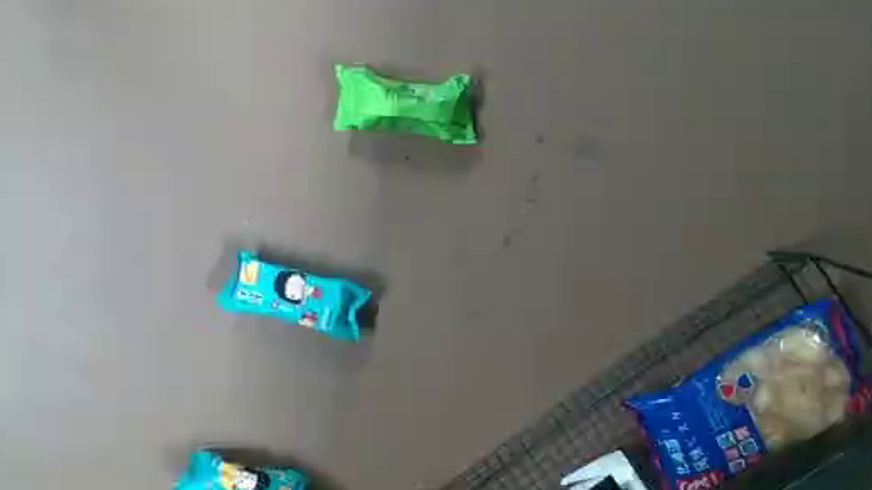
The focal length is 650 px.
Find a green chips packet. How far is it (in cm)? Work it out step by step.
Position in the image: (376, 101)
Opposite edges: (339, 98), (472, 110)
Size in the image = √((472 - 339)² + (110 - 98)²) = 134 px
True size ≈ 11.8 cm
Distance from the camera = focal length · true size / size in the image = 650 · 11.8 / 134 = 57.2 cm
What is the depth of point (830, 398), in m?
0.55
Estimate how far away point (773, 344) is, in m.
0.55
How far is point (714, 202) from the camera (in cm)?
58.3
